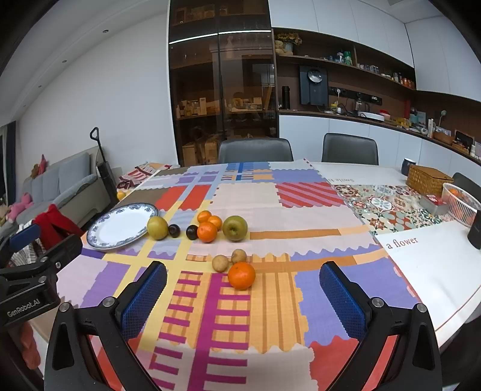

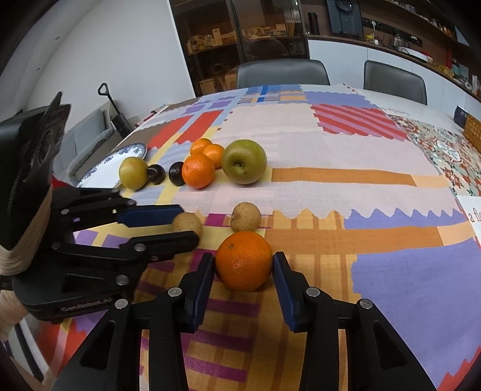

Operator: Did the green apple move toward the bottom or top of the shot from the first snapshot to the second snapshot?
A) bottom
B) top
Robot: B
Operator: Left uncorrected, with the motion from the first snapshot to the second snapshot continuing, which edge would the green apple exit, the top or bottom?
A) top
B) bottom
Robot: A
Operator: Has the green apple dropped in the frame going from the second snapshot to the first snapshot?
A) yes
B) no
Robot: A
